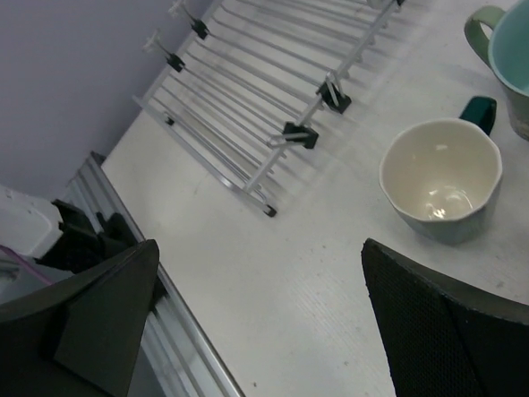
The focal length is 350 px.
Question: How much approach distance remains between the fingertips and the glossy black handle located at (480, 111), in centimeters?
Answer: 14.3 centimeters

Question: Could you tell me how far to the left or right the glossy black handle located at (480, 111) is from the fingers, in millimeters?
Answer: 171 millimeters right

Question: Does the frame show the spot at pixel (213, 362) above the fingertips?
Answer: no

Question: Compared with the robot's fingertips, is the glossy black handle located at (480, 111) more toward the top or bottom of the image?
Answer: top

